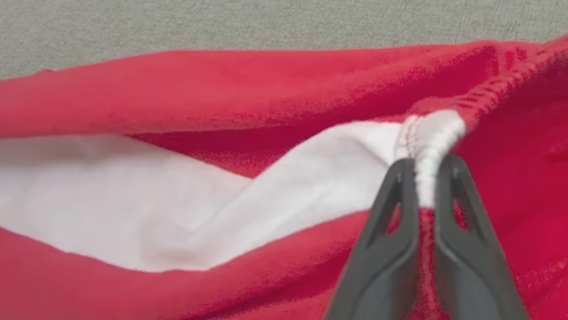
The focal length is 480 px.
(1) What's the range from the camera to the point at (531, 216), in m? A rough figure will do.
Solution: Roughly 0.12 m
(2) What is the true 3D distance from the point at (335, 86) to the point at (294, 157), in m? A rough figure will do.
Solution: Roughly 0.02 m
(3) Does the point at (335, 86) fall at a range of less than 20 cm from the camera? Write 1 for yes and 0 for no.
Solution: 1
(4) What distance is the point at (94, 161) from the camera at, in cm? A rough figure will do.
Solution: Roughly 18 cm
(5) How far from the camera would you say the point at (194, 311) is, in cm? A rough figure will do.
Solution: Roughly 13 cm
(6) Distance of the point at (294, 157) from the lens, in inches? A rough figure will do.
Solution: Roughly 5 in
